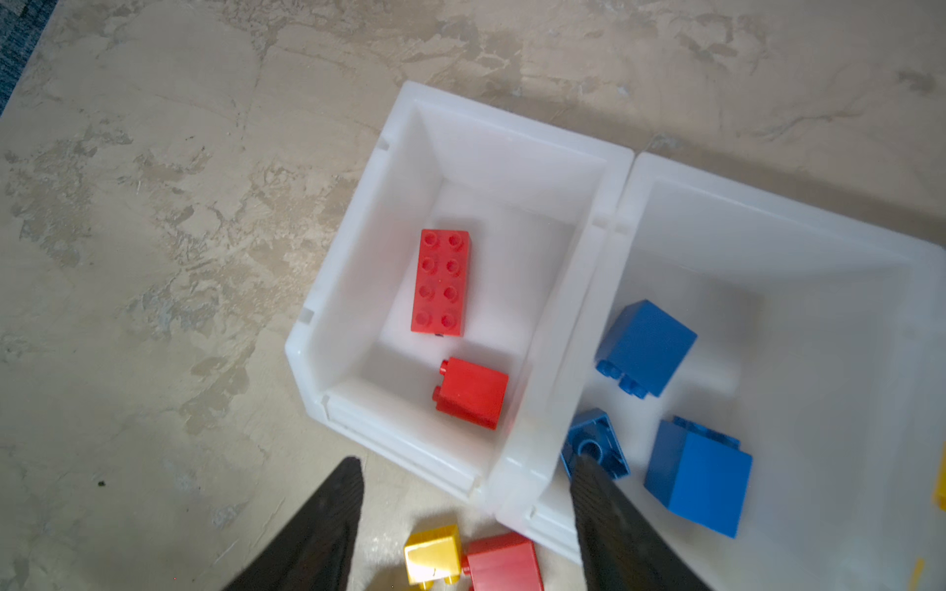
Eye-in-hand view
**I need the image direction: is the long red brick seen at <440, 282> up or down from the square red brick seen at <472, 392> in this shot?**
Up.

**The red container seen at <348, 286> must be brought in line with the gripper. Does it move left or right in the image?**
Right.

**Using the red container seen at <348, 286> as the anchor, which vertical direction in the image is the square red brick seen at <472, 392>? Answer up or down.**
Down.

